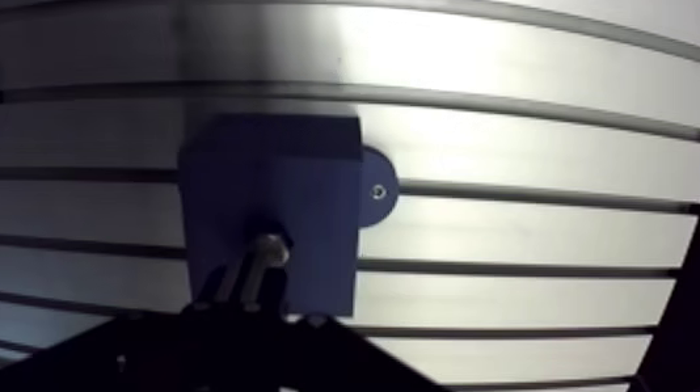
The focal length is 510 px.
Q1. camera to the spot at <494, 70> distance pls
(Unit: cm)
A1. about 24.7 cm

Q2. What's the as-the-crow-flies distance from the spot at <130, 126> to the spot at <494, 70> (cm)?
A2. about 19.8 cm

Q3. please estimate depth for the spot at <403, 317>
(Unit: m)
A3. about 0.307 m

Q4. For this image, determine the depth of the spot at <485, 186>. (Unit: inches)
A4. about 11.0 in

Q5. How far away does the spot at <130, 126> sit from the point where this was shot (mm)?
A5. about 258 mm

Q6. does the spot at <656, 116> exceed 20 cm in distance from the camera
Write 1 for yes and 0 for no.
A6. 1

